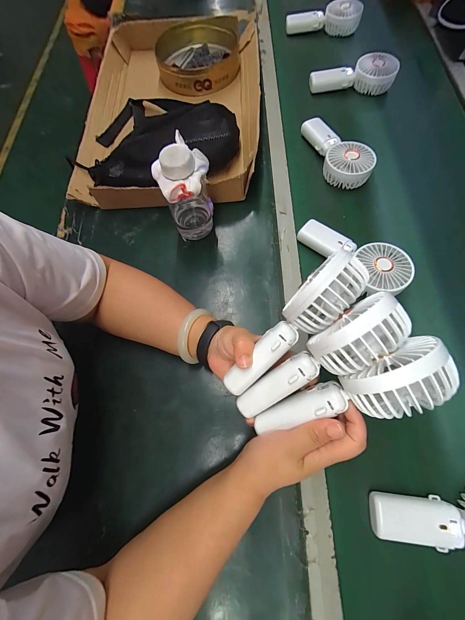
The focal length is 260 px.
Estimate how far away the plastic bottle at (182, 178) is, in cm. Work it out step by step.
Edge pixels: (168, 144), (210, 232)
Real size ~ 14.9 cm
Size in the image = sqrt((210 - 168)**2 + (232 - 144)**2) = 98 px
Depth = focal length * real size / size in the image = 260 * 14.9 / 98 = 39.5 cm
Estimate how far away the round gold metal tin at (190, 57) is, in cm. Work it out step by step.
Edge pixels: (155, 57), (239, 57)
Real size ~ 19.1 cm
Size in the image = 239 - 155 = 84 px
Depth = focal length * real size / size in the image = 260 * 19.1 / 84 = 59.1 cm
